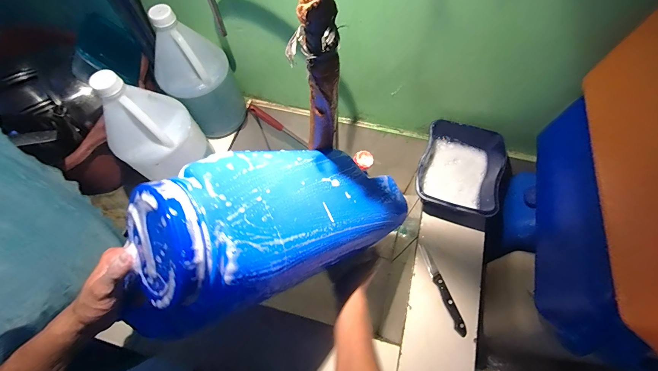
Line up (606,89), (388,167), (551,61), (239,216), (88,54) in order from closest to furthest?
(239,216) → (606,89) → (551,61) → (88,54) → (388,167)

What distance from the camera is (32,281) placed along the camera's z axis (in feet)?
1.180

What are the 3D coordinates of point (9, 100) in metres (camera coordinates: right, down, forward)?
(-0.675, -0.179, 0.620)

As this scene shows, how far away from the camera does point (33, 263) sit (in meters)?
0.367

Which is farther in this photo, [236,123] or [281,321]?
[236,123]

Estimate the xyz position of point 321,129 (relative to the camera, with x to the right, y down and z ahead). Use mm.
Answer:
(-10, -76, 402)

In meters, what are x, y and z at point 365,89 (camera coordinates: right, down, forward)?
(0.081, -0.214, 0.657)

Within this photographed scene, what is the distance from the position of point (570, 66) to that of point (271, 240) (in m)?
0.565

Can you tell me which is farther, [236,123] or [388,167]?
[388,167]

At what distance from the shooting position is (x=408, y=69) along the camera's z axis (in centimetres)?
59.2

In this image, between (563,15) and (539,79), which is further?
(539,79)

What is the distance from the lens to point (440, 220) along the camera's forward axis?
654mm

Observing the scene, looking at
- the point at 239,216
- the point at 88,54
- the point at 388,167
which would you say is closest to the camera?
the point at 239,216

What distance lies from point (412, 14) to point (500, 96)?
0.255 m

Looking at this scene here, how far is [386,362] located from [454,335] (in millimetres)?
140

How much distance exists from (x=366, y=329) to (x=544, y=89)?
539 millimetres

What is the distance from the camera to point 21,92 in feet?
2.061

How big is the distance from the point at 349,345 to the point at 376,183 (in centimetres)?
26.1

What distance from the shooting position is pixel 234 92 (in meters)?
0.677

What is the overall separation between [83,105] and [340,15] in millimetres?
612

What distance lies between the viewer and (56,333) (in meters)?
0.315

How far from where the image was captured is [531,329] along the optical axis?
554 millimetres

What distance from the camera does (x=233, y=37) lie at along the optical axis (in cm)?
62.6
